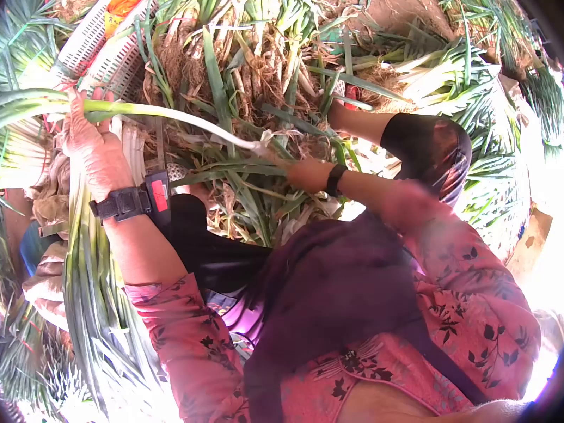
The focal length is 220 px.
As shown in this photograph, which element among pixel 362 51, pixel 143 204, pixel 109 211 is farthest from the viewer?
pixel 362 51

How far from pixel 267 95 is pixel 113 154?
48.9 centimetres

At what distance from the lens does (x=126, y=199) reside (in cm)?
19.8

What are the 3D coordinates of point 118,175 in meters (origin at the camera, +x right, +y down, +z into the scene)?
(-0.189, -0.042, 0.198)

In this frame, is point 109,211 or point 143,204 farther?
point 143,204

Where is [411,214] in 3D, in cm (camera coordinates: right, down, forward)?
(20.7, 0.6, 30.1)

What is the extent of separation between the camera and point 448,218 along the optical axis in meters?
0.253

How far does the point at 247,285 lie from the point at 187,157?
528mm

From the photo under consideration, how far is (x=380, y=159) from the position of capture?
0.686 metres

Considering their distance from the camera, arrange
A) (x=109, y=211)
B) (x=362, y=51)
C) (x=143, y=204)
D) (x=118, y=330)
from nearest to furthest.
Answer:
1. (x=109, y=211)
2. (x=143, y=204)
3. (x=118, y=330)
4. (x=362, y=51)

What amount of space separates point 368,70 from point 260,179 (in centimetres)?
57.2

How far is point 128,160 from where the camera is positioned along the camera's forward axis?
427mm

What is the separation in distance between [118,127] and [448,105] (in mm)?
1139

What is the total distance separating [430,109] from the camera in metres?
0.629

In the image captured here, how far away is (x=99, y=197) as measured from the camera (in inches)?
7.15

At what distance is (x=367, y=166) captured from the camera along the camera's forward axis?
2.145ft

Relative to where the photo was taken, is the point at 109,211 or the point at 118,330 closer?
the point at 109,211

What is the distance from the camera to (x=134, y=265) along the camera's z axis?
0.670ft

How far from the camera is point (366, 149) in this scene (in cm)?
66.9

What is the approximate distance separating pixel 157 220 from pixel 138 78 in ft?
2.247

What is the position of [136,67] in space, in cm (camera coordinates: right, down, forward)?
(-50.3, -50.9, 50.3)

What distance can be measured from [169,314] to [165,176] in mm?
174
